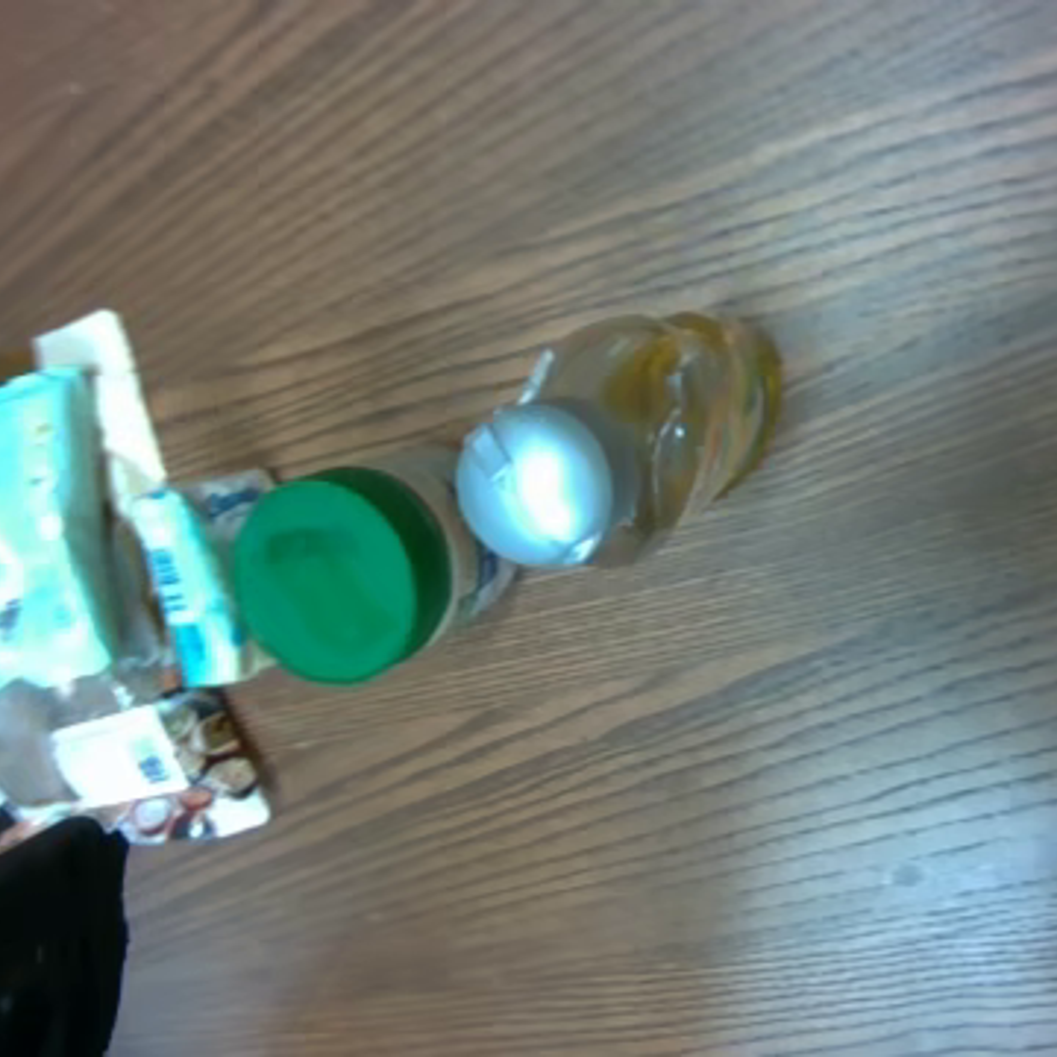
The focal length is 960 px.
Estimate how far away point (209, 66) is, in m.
0.360
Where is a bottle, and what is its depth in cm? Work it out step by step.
Location: (362, 574)
Edges: (316, 476), (410, 656)
Apparent size = √((410 - 316)² + (656 - 476)²) = 203 px
Physical size ≈ 6.1 cm
Depth = focal length × physical size / apparent size = 960 × 6.1 / 203 = 28.8 cm
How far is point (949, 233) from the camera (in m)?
0.296
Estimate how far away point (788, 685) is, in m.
0.342
